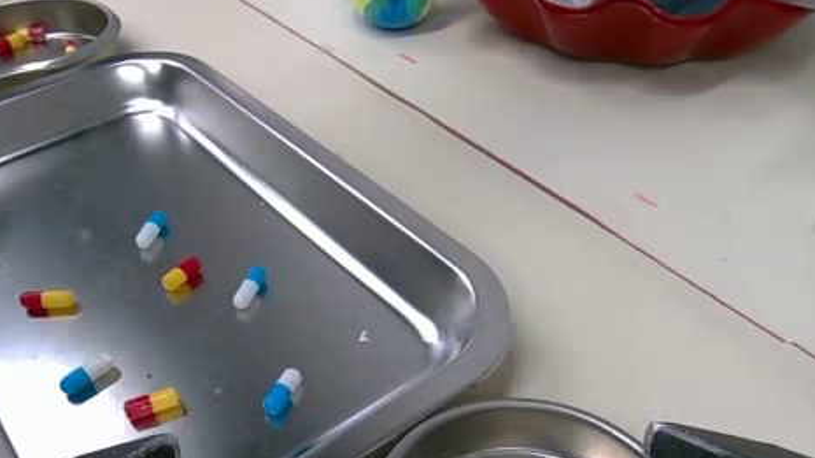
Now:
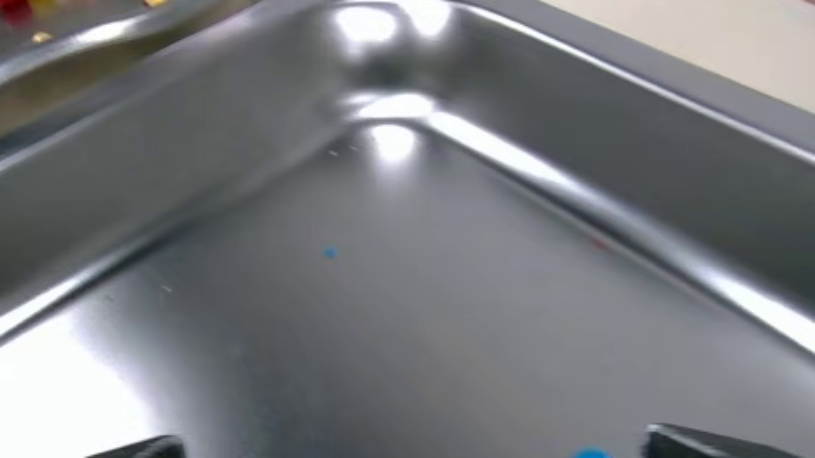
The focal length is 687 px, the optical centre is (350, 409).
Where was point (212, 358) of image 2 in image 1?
[45, 186]
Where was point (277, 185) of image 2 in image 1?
[93, 133]
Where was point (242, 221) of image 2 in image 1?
[74, 145]
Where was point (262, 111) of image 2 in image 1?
[89, 102]
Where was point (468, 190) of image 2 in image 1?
[166, 138]
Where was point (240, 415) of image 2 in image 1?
[48, 201]
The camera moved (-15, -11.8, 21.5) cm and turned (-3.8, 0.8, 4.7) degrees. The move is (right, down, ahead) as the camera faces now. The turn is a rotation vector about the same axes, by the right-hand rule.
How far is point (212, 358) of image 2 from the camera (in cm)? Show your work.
In image 1: (45, 186)
Lens distortion: small
With the camera's turn undone = (45, 186) rotated by (3.8, -0.8, -4.7) degrees = (7, 160)
Disparity in x = 7 - 212 = -205 px
Pixels from centre = 7 - 350 = -343 px
Depth = (focal length * move right - pixels from centre * move ahead) / disparity = (687 * (-15) - (-343) * 21.5) / (-205) = (-10305 - (-7374.5)) / (-205) = -2930.5 / (-205) = 14.3 cm
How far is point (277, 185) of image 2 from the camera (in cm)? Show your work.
In image 1: (93, 133)
Lens distortion: small
With the camera's turn undone = (93, 133) rotated by (3.8, -0.8, -4.7) degrees = (50, 100)
Disparity in x = 50 - 277 = -227 px
Pixels from centre = 50 - 350 = -300 px
Depth = (focal length * move right - pixels from centre * move ahead) / disparity = (687 * (-15) - (-300) * 21.5) / (-227) = (-10305 - (-6450)) / (-227) = -3855 / (-227) = 17.0 cm
